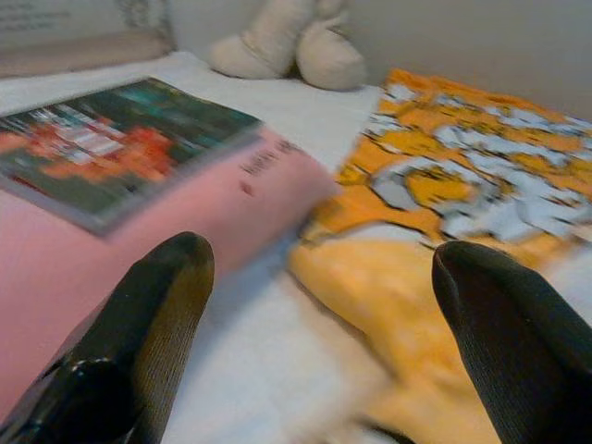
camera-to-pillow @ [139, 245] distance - 22.5 cm
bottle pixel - not in frame
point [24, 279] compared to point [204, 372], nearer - point [24, 279]
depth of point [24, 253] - 20.3 cm
